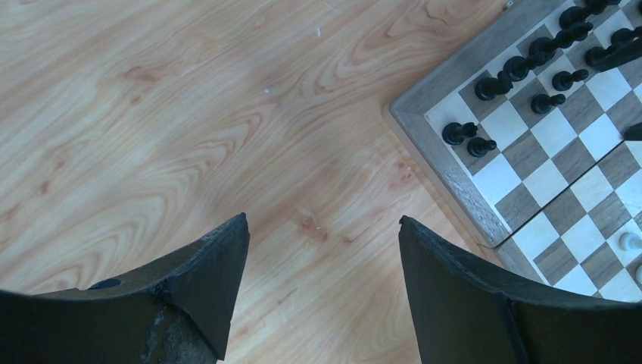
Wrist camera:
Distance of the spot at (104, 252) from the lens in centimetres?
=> 25.7
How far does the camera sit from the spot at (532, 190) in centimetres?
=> 26.4
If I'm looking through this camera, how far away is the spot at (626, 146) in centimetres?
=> 27.0
